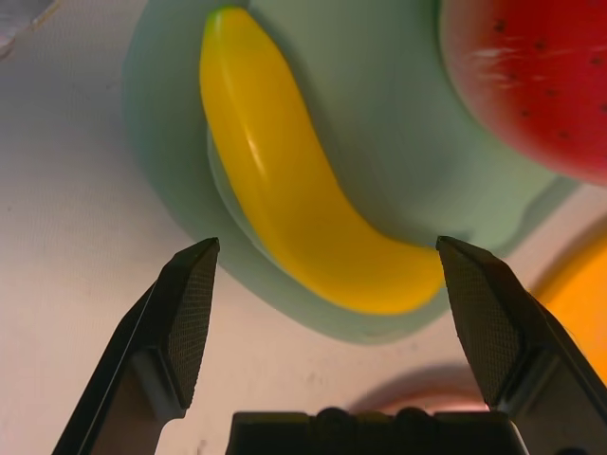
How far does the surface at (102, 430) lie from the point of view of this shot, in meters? about 0.06 m
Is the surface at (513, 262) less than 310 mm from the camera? yes
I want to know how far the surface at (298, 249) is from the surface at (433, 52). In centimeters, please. about 10 cm
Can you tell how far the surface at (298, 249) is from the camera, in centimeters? about 15 cm
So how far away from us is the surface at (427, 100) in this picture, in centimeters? about 17 cm
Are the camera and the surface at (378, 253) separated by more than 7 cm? yes
